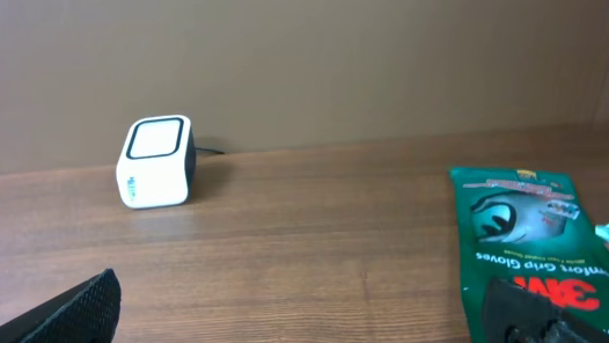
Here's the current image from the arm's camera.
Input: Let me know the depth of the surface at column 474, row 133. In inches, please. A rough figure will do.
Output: ~25 inches
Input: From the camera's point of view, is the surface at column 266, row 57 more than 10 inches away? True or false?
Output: true
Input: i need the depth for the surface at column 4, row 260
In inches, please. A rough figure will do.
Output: ~17 inches
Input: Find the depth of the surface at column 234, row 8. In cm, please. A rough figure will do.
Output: ~53 centimetres
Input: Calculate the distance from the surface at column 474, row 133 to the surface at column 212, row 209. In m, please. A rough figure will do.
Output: ~0.44 metres
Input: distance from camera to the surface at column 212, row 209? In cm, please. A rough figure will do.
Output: ~48 centimetres
